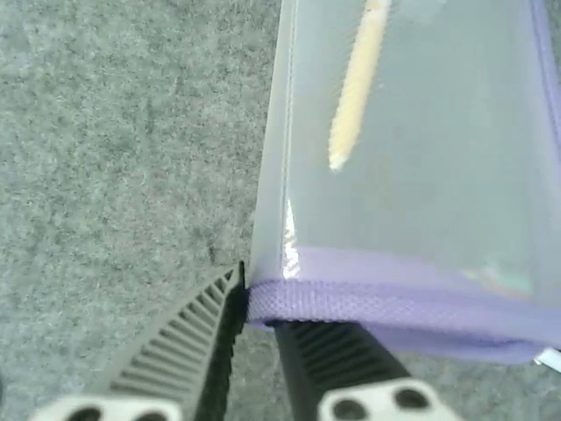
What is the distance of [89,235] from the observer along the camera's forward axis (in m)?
0.200

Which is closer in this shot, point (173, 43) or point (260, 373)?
point (173, 43)

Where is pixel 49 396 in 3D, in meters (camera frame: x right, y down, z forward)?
(-0.128, 0.107, 0.228)

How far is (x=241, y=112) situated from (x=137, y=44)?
0.173 feet

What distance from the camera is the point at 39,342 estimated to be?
0.216 meters

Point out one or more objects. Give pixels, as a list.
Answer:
- pouch [411,174]
- pale pencil [358,83]

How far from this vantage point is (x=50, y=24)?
0.170 m

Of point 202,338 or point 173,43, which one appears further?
point 173,43

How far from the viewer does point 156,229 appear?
0.202 metres

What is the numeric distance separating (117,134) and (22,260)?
0.270ft

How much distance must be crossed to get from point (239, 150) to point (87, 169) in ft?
0.238

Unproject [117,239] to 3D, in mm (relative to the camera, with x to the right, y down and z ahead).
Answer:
(-79, 16, 202)

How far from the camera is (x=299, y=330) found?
0.101 metres

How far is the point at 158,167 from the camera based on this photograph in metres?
0.191

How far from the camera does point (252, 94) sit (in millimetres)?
183

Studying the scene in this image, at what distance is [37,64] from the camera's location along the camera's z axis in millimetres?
174

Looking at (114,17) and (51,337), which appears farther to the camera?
(51,337)

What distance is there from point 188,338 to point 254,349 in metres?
0.145
